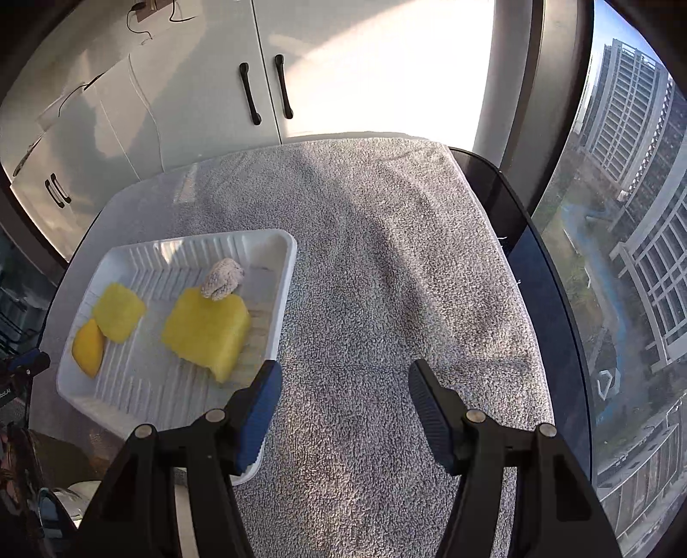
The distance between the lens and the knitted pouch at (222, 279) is 178 mm.
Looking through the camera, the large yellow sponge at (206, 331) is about 174 mm away.
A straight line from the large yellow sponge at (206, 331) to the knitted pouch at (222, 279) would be 40 mm long.
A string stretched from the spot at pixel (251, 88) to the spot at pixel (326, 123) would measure 159 mm.
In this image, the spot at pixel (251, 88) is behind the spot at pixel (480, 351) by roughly 156 mm.
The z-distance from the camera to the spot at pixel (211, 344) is 171 mm.
